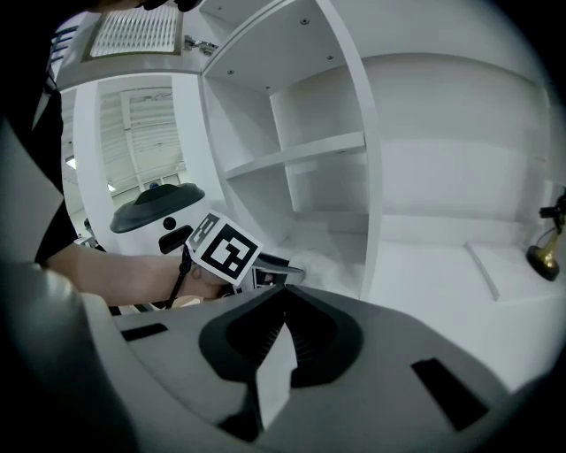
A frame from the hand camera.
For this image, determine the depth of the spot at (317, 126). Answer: It's roughly 327 millimetres from the lens.
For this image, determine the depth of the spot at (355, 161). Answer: It's roughly 334 millimetres from the lens.
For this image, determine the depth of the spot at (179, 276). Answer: It's roughly 138 millimetres from the lens.
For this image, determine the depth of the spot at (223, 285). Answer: It's roughly 176 millimetres from the lens.
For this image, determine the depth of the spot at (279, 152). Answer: It's roughly 173 millimetres from the lens.
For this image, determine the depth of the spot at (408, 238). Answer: It's roughly 295 millimetres from the lens.
